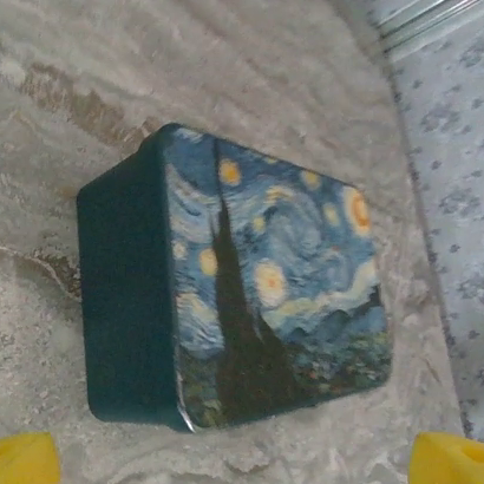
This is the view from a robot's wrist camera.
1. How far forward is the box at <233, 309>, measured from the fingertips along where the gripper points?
Approximately 4.2 in.
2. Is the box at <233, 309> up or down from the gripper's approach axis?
Down.
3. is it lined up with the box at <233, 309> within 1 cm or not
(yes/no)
No.
